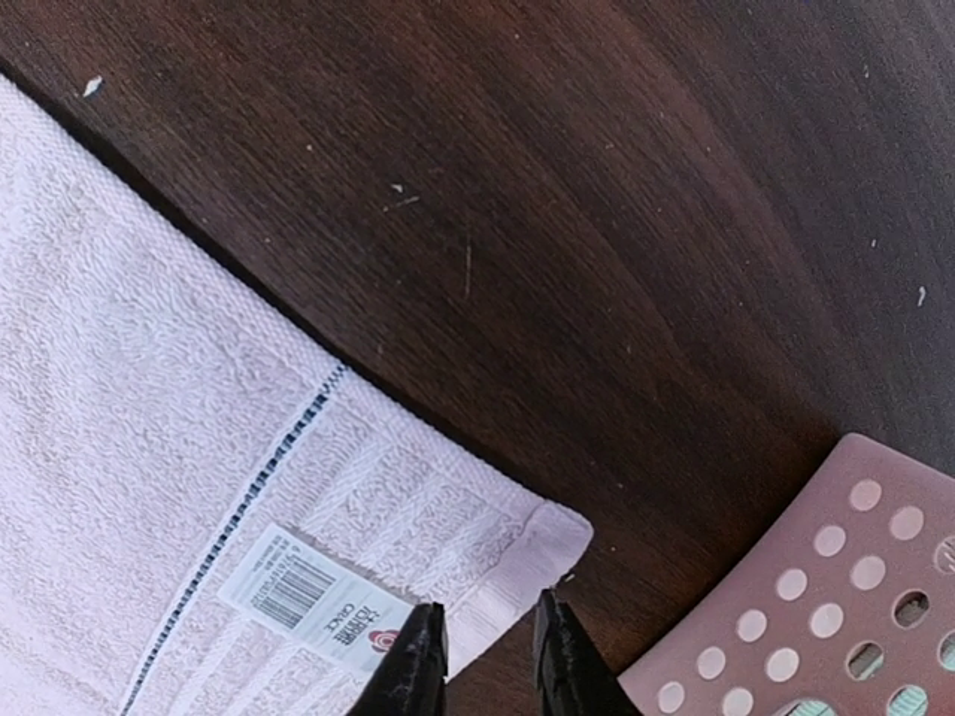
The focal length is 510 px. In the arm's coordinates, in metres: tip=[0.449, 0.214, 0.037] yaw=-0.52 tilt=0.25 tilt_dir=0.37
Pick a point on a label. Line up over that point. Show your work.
Label: pixel (287, 585)
Spot straight below the gripper: (477, 564)
Error right in the picture ≈ -0.047 m
Error up in the picture ≈ -0.004 m
Picture right, in the arm's axes = (cos(yaw), sin(yaw)) = (cos(-0.52), sin(-0.52)) = (0.868, -0.497)
Picture up, in the arm's axes = (-sin(yaw), cos(yaw)) = (0.497, 0.868)
Move = error right * picture right + error up * picture up = -0.047 * (0.868, -0.497) + (-0.004) * (0.497, 0.868) = (-0.043, 0.020) m
Target = tip + move = (0.449, 0.214) + (-0.043, 0.020) = (0.406, 0.234) m
Length of the move = sqrt((-0.043)^2 + 0.020^2) = 0.047 m
Lined up before moving (within 0.02 m)? 0.047 >= 0.02, so no
